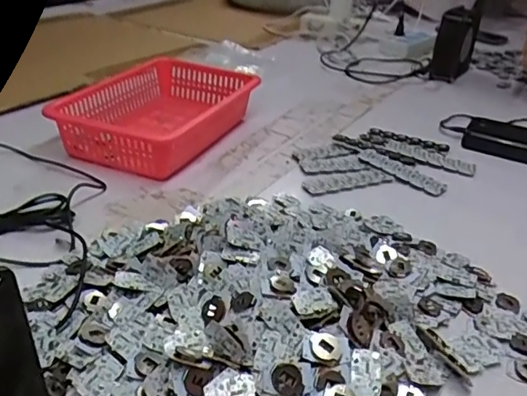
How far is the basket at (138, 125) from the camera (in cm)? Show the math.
Opposite edges: (69, 154), (258, 76)
True span ≈ 25.8 cm
Span in the image = √((258 − 69)² + (154 − 76)²) = 204 px
Focal length ≈ 540 px
Distance = focal length × true span / span in the image = 540 × 25.8 / 204 = 68.3 cm
